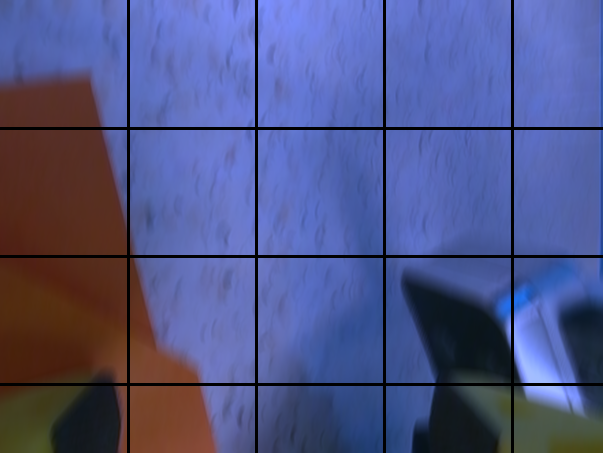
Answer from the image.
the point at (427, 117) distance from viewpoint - 214 mm
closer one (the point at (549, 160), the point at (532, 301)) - the point at (532, 301)
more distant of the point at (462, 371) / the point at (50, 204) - the point at (462, 371)
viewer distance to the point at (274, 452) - 144 mm
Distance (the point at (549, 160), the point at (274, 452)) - 304 mm
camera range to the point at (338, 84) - 164 mm
